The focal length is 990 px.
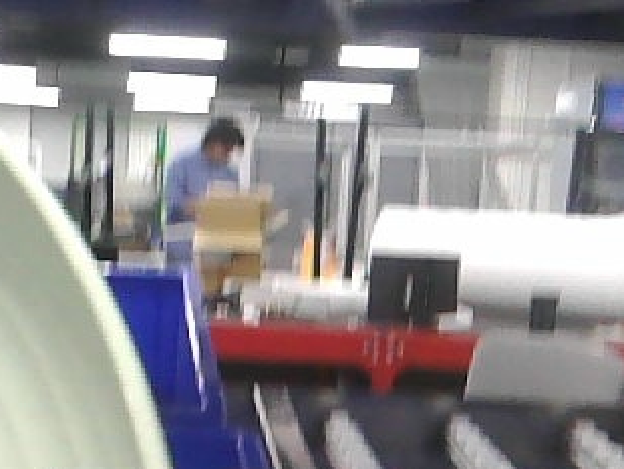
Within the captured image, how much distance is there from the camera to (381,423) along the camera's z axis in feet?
4.411

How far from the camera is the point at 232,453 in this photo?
28.05 inches

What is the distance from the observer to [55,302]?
14.7cm

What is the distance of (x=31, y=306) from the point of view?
0.152 meters

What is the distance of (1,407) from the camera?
0.158 meters

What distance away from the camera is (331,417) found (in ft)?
4.376

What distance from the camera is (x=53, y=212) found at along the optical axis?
0.140 meters
